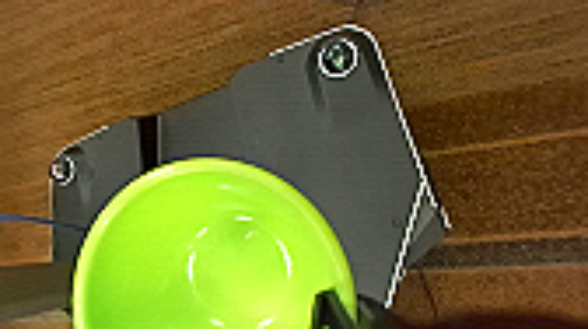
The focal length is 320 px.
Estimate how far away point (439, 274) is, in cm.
62.8
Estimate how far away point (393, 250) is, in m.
0.364
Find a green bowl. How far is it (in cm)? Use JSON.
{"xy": [211, 253], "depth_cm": 17.1}
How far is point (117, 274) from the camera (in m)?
0.144
